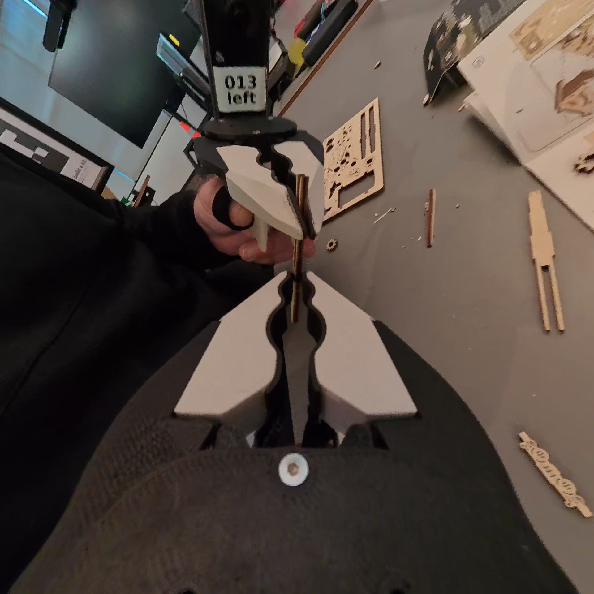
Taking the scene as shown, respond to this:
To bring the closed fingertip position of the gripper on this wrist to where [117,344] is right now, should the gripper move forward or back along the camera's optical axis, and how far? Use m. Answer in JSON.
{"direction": "forward", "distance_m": 0.053}

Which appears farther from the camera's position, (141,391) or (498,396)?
(498,396)

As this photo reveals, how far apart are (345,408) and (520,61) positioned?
24.4cm

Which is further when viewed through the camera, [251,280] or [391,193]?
[251,280]

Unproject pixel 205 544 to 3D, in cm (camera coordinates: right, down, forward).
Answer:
(-1.5, 4.0, 4.0)

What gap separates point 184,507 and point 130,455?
0.78 inches

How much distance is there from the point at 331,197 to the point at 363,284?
13.9cm

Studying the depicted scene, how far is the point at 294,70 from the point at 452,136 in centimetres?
60.1

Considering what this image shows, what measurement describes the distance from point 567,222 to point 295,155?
0.17 metres

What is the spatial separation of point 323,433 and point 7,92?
584.9cm

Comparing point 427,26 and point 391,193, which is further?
point 427,26

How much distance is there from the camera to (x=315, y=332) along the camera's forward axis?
107 mm

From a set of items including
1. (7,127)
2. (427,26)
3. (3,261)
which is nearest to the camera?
(3,261)

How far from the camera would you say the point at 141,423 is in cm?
6.1

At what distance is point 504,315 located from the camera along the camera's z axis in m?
0.15

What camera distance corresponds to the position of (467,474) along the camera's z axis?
5.3 centimetres

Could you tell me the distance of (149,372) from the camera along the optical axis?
8.50 inches

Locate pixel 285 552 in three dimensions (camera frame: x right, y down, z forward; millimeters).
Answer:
(-2, 41, 40)

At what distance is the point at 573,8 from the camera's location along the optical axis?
146 millimetres

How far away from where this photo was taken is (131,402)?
0.215ft

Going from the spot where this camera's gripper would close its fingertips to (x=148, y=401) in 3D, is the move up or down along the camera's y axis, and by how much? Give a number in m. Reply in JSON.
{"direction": "down", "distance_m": 0.042}

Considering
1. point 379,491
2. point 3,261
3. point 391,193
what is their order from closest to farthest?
point 379,491
point 3,261
point 391,193

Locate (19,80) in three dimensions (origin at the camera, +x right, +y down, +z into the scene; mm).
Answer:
(-3740, -2915, 3357)

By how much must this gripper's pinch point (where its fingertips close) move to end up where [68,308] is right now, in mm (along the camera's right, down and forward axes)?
(-178, 24, 41)

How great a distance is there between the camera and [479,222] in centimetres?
18.0

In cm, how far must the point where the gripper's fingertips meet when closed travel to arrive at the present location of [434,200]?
14.5

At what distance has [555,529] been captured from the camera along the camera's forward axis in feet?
0.36
